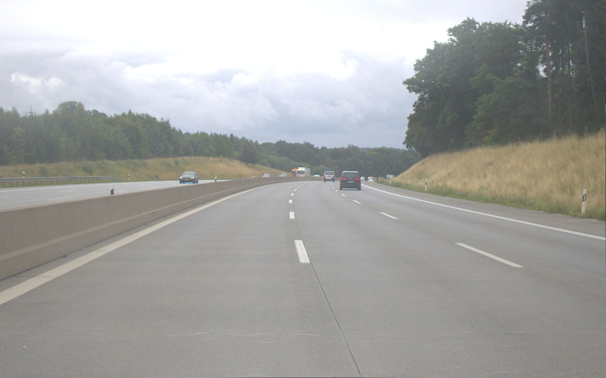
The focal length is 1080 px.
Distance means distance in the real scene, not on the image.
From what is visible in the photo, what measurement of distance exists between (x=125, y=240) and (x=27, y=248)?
21.9ft

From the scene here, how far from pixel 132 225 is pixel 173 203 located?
983cm

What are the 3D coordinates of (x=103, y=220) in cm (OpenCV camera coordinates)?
(-415, 75, 2277)

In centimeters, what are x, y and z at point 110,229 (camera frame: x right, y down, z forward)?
(-405, 94, 2307)

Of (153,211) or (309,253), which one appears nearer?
(309,253)

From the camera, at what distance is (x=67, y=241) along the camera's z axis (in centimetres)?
1856

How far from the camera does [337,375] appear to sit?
26.7ft

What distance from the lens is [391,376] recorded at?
26.6 ft

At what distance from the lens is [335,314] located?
459 inches

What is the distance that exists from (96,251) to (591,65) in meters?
26.2

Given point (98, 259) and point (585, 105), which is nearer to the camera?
point (98, 259)

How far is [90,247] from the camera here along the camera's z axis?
20634 millimetres

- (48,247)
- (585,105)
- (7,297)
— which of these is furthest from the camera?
(585,105)

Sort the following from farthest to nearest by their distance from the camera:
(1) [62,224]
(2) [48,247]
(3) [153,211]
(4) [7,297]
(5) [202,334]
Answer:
(3) [153,211] > (1) [62,224] > (2) [48,247] > (4) [7,297] > (5) [202,334]

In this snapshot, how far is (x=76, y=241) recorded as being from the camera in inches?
760

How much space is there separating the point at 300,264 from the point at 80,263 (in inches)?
139

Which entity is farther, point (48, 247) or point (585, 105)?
point (585, 105)

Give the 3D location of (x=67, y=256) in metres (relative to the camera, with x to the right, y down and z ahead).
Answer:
(-3.95, 1.20, 18.30)

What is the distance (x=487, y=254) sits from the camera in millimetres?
20140

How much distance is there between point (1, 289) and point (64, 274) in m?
2.09

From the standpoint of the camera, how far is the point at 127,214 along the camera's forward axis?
2594 centimetres

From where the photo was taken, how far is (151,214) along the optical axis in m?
30.2

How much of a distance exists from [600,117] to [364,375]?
34421mm
